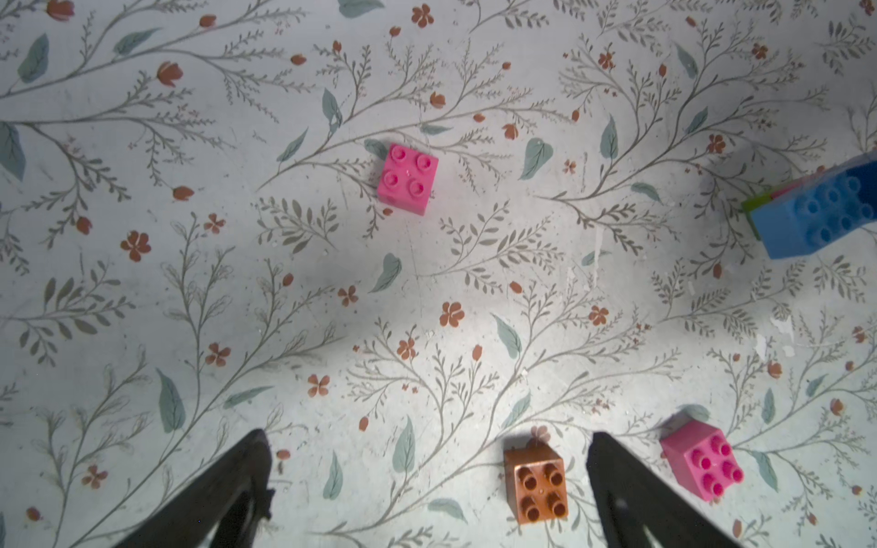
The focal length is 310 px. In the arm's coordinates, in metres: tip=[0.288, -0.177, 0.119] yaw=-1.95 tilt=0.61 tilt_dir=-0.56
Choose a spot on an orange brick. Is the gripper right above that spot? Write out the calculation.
Orange brick: at (536, 483)
Where the gripper would land: (418, 381)
Error right in the image ≈ 0.067 m
Error up in the image ≈ -0.052 m
Image right, in the arm's axes = (cos(yaw), sin(yaw)) = (cos(-1.95), sin(-1.95)) = (-0.370, -0.929)
Image up, in the arm's axes = (-sin(yaw), cos(yaw)) = (0.929, -0.370)
Move = error right · image right + error up · image up = 0.067 · (-0.370, -0.929) + (-0.052) · (0.929, -0.370) = (-0.073, -0.043) m
Target = tip + move = (0.288, -0.177) + (-0.073, -0.043) = (0.215, -0.220) m
Distance to move = √((-0.073)² + (-0.043)²) = 0.085 m
Lined up (within 0.02 m)? 0.085 ≥ 0.02, so no
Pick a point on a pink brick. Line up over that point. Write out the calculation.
Pink brick: at (702, 467)
Where the gripper would land: (418, 381)
Error right in the image ≈ 0.176 m
Error up in the image ≈ -0.050 m
Image right, in the arm's axes = (cos(yaw), sin(yaw)) = (cos(-1.95), sin(-1.95)) = (-0.370, -0.929)
Image up, in the arm's axes = (-sin(yaw), cos(yaw)) = (0.929, -0.370)
Move = error right · image right + error up · image up = 0.176 · (-0.370, -0.929) + (-0.050) · (0.929, -0.370) = (-0.112, -0.145) m
Target = tip + move = (0.288, -0.177) + (-0.112, -0.145) = (0.176, -0.322) m
Distance to move = √((-0.112)² + (-0.145)²) = 0.183 m
Lined up already (within 0.02 m)? 0.183 ≥ 0.02, so no
